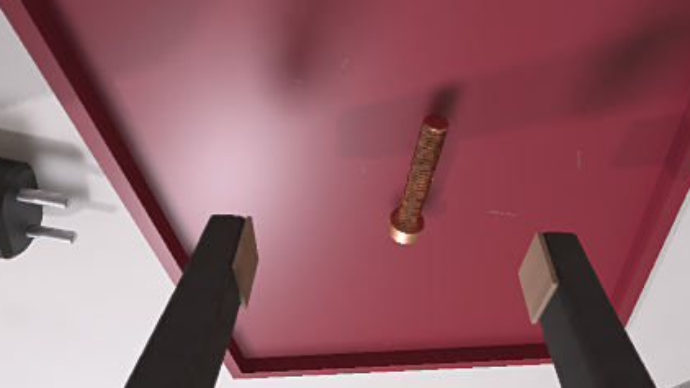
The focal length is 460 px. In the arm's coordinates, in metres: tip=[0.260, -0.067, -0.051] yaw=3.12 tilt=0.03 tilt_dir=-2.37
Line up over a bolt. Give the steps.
Bolt: pixel (419, 180)
Going straight down, the gripper lands at: (387, 161)
Offset right in the image ≈ 0.009 m
Offset up in the image ≈ 0.001 m
Image right, in the arm's axes = (cos(yaw), sin(yaw)) = (cos(3.12), sin(3.12)) = (-1.000, 0.022)
Image up, in the arm's axes = (-sin(yaw), cos(yaw)) = (-0.022, -1.000)
Move = offset right × image right + offset up × image up = 0.009 × (-1.000, 0.022) + 0.001 × (-0.022, -1.000) = (-0.009, -0.001) m
New position = tip + move = (0.260, -0.067) + (-0.009, -0.001) = (0.251, -0.068) m
Distance to move = √((-0.009)² + (-0.001)²) = 0.009 m
Lined up to begin with (within 0.02 m)? 0.009 < 0.02, so yes
